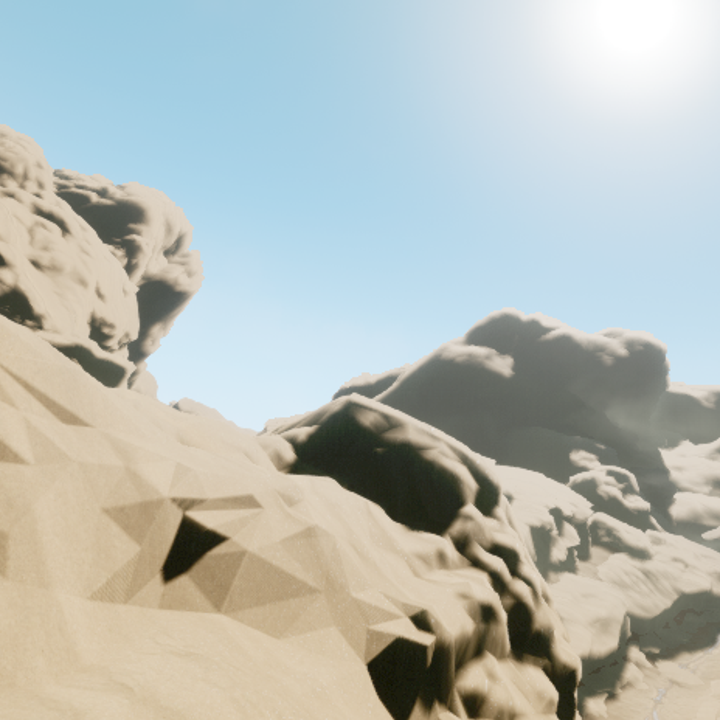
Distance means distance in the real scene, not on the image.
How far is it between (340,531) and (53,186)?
239 feet

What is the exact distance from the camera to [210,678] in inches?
116

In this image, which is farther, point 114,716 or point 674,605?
point 674,605

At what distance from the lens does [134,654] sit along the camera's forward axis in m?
3.05

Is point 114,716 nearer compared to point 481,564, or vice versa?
point 114,716

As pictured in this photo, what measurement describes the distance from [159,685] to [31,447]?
1.86 metres

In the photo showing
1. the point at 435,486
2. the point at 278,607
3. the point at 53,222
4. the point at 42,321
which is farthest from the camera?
the point at 53,222

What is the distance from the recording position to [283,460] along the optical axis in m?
7.54

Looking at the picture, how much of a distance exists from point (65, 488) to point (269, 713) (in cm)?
201

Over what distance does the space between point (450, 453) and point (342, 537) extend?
387 cm

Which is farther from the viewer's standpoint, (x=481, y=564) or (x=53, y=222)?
(x=53, y=222)

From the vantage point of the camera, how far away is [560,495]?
4600 centimetres

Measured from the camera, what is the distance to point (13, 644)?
256cm

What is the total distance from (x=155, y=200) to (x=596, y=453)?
234 feet

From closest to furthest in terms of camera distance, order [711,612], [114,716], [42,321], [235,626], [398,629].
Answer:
[114,716], [235,626], [398,629], [42,321], [711,612]

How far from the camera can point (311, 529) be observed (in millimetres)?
5038

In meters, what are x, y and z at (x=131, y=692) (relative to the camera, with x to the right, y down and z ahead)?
(-1.18, 1.73, 2.55)

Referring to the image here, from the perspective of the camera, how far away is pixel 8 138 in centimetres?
5296

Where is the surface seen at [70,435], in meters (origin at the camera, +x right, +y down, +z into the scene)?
(-2.24, 0.60, 3.93)

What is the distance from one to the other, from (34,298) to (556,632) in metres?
42.5

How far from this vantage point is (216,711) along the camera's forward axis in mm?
2689

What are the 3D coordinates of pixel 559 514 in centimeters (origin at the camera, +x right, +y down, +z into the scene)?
(1760, 1371, 4259)

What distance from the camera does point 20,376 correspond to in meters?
3.85
